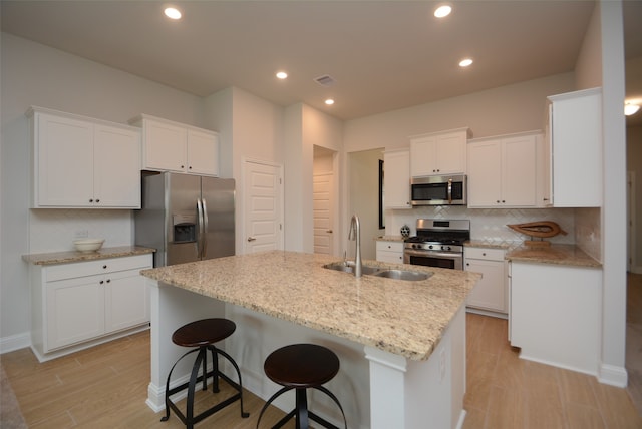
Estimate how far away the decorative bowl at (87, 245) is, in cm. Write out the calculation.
Endpoints: (74, 245), (102, 245)
Physical span ≈ 29.0 cm
Span in the image = 102 − 74 = 28 px
Focal length ≈ 290 px
Distance from the camera = focal length × physical span / span in the image = 290 × 29.0 / 28 = 300.4 cm
